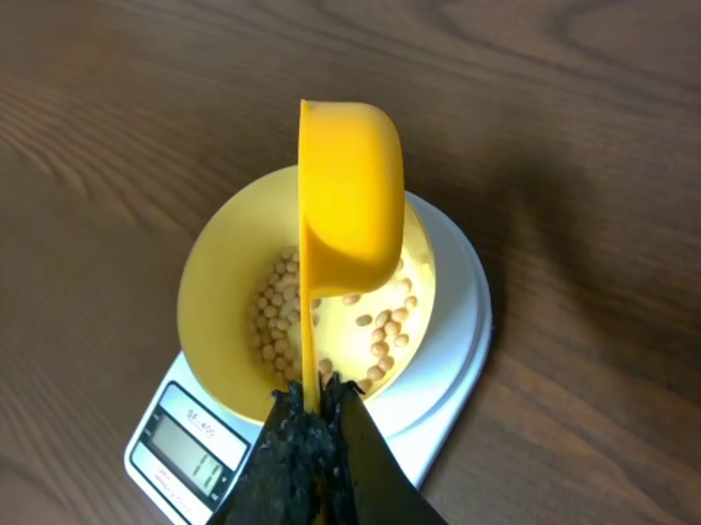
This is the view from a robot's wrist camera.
How long would a straight line from the spot at pixel (267, 341) to the spot at pixel (698, 223) be in centimetres? Just the number.
21.8
depth from camera for the spot at pixel (558, 37)
[centimetres] Just the number.
31.1
I want to know how far the spot at pixel (267, 341) is from the camera. [centimetres] Just the number.
23.7
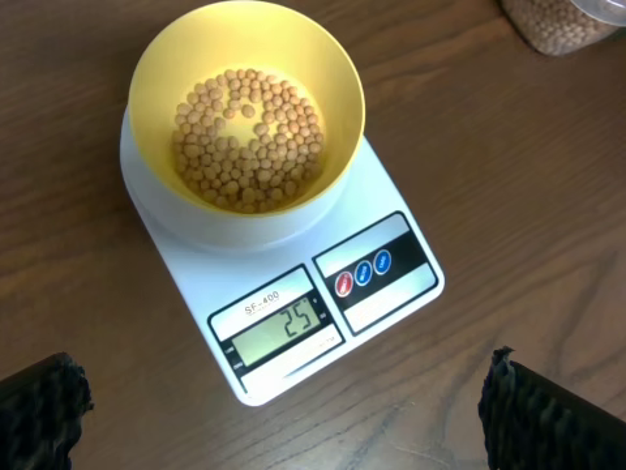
How long would a straight line from the spot at pixel (119, 112) to the spot at pixel (401, 170) be in centimetres? Just the number.
20.2
depth from camera for the spot at pixel (119, 112)
[centimetres] Just the number.
28.5
I want to know how far the spot at pixel (570, 145) is from the camera. [centimetres] Just the number.
33.4
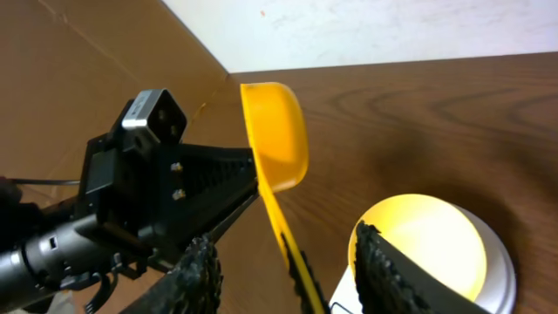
How long would a straight line from the spot at pixel (153, 216) to the spot at pixel (352, 22) be in centimetres? Just the number.
49.5
depth from camera for the spot at pixel (252, 274)
[centimetres] Just the number.
45.3
I want to know how far the spot at pixel (38, 224) is from the camera. [centimetres] Just the number.
16.7
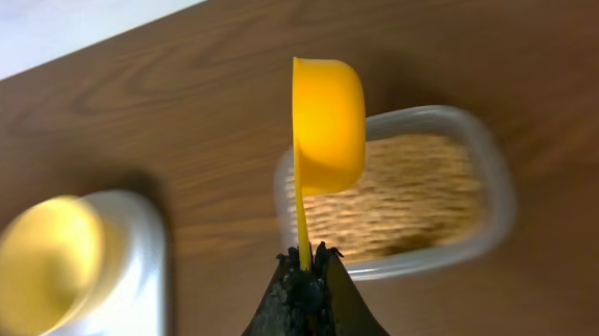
How long would a straight line from the spot at pixel (321, 220) to the spot at pixel (172, 233) be in centimetres? Just the number.
19.1
depth from camera for the spot at pixel (372, 43)
[centimetres] Just the number.
38.2
I want to know how far the spot at pixel (56, 18) is from the camera. [centimetres] Just the number.
45.8
